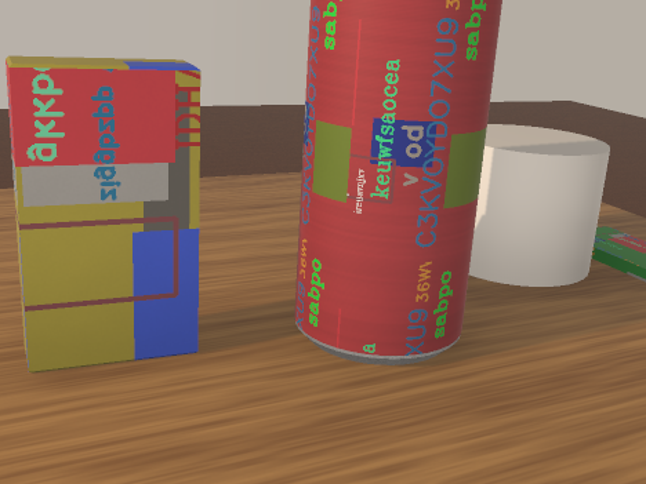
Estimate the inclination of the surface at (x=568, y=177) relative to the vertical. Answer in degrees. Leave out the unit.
0

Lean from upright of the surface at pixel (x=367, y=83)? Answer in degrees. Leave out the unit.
0

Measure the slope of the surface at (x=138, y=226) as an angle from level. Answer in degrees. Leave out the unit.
90

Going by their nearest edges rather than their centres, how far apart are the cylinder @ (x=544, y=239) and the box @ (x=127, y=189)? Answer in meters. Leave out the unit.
0.12

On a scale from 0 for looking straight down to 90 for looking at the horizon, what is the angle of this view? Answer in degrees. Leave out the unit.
72

